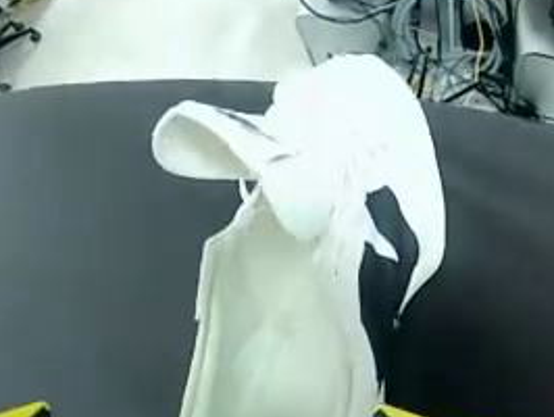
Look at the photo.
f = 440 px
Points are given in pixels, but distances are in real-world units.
<question>Now find how far point x=119, y=144 is from point x=473, y=228. Reply in plain English.</question>
<answer>The distance is about 0.312 m.</answer>
<question>What's the camera depth reading for point x=400, y=370? Reply in plain English.</question>
<answer>It's 0.240 m away.</answer>
<question>Say how far point x=400, y=370 is from point x=490, y=34. Reply in plain English.</question>
<answer>0.982 m</answer>
<question>I want to know how far point x=175, y=415 is from point x=515, y=326. Reply in plain English.</question>
<answer>Roughly 0.228 m in a straight line.</answer>
<question>Find the distance between point x=69, y=40 and the camera. Reply in plain English.</question>
<answer>Maybe 2.016 m.</answer>
<question>How far back from the lens is point x=119, y=144? Reply in plain English.</question>
<answer>Its depth is about 0.394 m.</answer>
<question>Range to point x=490, y=34? Reply in plain English.</question>
<answer>0.931 m or so.</answer>
<question>Camera-to-point x=473, y=228 range? Reply in plain English.</question>
<answer>Close to 0.263 m.</answer>
